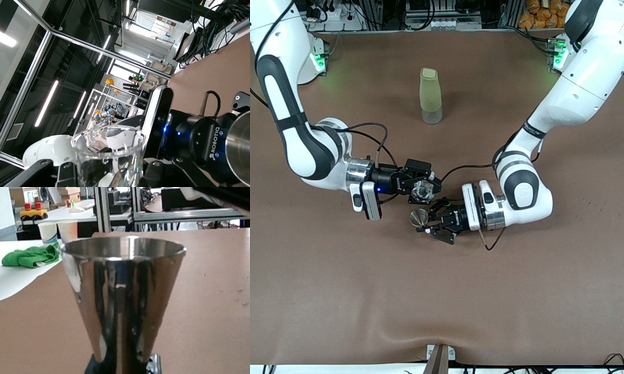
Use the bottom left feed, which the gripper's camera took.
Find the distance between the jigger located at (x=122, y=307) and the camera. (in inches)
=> 4.1 in
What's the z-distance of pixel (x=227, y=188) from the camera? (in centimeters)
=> 18.4 cm
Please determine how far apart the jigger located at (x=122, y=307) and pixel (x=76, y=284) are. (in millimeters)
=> 17 mm
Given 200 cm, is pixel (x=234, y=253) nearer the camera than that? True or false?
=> true
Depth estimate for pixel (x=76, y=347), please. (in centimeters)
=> 49.2 cm
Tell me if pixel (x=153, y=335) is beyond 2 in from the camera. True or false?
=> true
